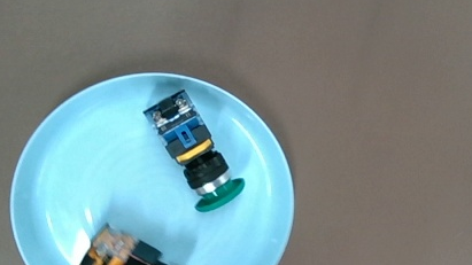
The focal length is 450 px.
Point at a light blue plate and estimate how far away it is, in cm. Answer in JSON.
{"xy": [94, 166], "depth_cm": 30.1}
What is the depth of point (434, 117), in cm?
36.5
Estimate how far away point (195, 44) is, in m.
0.303
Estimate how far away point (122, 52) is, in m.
0.292
